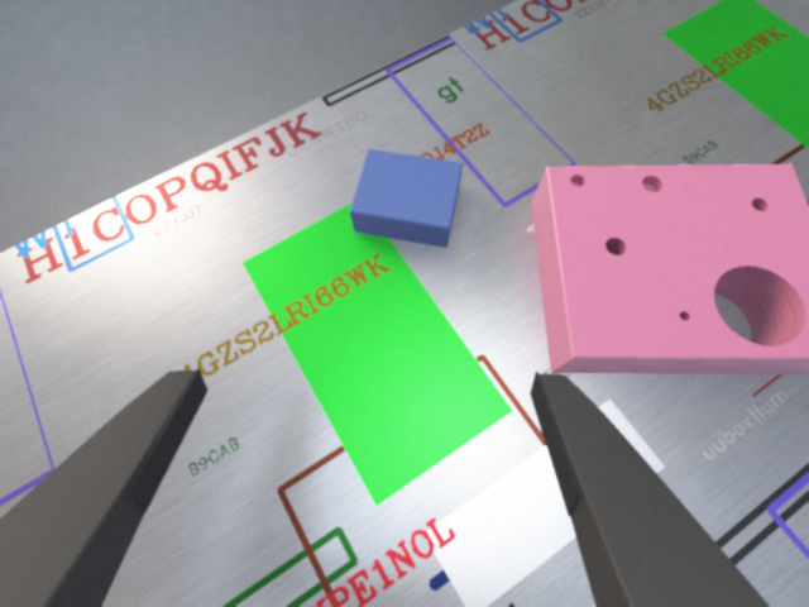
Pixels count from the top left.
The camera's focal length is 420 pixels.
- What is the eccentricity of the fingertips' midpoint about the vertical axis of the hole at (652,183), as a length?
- ~16.7 cm
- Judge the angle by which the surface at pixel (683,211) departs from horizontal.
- ~0 deg
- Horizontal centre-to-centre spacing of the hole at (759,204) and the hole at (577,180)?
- ~8.4 cm
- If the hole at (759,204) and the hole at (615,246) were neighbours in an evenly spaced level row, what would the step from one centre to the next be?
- ~7.4 cm
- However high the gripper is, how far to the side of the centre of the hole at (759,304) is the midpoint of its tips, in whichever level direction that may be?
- ~16.7 cm
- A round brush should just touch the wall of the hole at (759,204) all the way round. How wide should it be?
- ~0.7 cm
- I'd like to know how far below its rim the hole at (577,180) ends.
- ~0.6 cm
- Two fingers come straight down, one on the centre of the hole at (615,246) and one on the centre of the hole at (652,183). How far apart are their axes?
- ~4.1 cm
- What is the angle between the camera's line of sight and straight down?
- ~21 deg
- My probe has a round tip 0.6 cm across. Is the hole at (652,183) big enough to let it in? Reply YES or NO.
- YES
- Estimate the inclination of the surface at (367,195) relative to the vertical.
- ~90 deg
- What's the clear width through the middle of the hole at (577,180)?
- ~0.7 cm
